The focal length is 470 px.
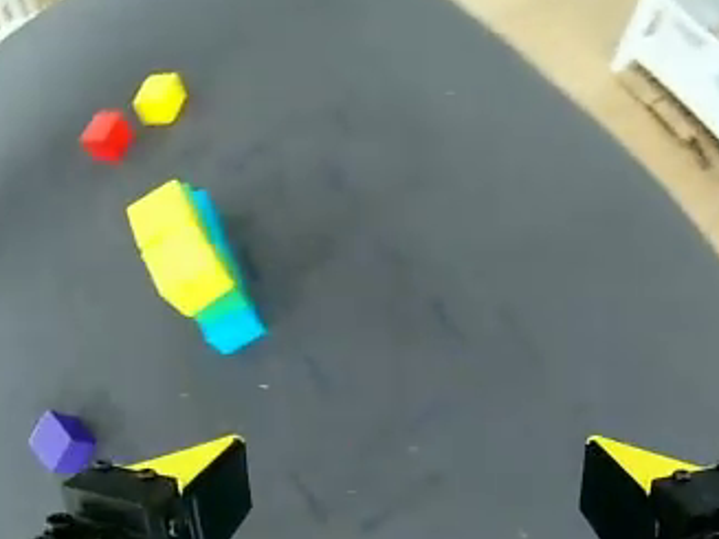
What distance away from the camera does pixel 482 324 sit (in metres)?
0.280

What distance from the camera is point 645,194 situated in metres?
0.313

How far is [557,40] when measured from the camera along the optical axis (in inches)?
55.82

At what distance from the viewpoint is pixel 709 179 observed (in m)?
1.123

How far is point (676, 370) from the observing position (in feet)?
0.830

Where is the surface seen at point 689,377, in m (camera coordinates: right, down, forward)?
(0.219, 0.073, 0.249)

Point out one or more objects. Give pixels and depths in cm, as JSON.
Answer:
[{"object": "purple cube", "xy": [62, 441], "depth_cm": 23.5}]

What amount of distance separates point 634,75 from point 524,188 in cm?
136.8

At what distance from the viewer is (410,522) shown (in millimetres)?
234

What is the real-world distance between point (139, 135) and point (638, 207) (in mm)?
424

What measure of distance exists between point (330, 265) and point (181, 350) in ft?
0.378

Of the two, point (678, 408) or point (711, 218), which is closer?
point (678, 408)

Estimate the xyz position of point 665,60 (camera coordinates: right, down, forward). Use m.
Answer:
(0.944, -0.690, 1.142)

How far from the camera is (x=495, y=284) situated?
0.954ft

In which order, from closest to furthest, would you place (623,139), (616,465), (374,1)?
1. (616,465)
2. (374,1)
3. (623,139)

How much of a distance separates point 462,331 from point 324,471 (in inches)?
4.71

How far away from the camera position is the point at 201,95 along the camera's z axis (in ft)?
1.273

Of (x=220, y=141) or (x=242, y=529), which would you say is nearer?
(x=242, y=529)
